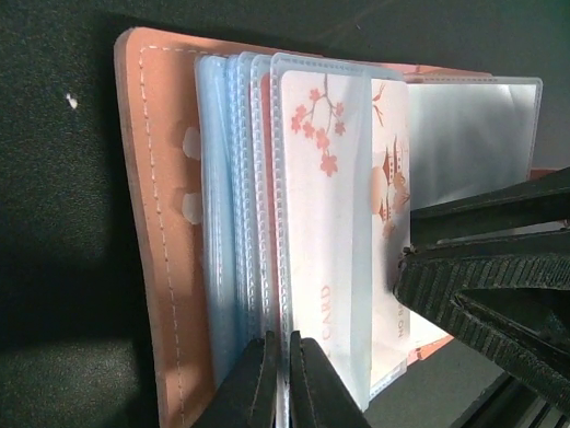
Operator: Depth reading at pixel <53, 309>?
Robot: approximately 76 millimetres
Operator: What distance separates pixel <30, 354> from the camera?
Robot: approximately 74 millimetres
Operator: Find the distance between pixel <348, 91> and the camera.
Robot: approximately 102 millimetres
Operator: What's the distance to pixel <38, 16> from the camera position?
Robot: approximately 72 millimetres
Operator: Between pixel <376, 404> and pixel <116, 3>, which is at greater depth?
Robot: pixel <376, 404>
